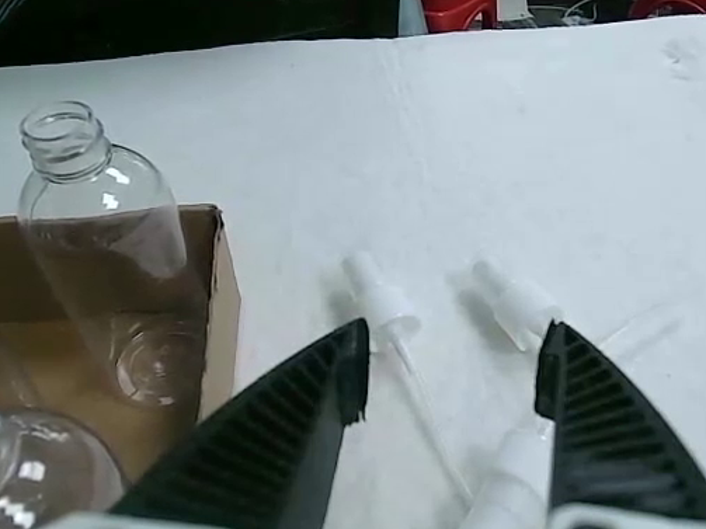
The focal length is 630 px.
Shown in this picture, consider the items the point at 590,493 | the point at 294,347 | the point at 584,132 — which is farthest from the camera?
the point at 584,132

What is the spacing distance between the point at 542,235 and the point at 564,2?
1.963 metres

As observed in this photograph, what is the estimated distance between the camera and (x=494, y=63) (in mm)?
432

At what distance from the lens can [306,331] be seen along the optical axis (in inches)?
10.50

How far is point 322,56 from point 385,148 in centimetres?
11.7

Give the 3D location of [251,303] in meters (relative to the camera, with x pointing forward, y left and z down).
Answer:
(0.279, 0.044, 0.017)

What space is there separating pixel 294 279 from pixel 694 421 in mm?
173

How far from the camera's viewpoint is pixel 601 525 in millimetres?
73

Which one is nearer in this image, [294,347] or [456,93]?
[294,347]

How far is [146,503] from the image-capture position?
8.8 centimetres

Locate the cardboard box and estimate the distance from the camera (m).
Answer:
(225,298), 0.238 m

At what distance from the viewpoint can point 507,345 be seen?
0.258m

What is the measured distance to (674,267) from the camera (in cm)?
28.9

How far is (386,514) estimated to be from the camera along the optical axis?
8.30 inches

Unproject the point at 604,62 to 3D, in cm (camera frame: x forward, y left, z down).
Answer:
(42.9, -17.5, -14.1)

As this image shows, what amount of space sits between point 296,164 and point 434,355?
14.8cm

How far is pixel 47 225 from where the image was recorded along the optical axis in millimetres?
187

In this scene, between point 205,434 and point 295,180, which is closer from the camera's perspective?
point 205,434

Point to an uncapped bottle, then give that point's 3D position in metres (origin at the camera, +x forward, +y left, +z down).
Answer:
[93,218], at (0.188, 0.074, -0.013)
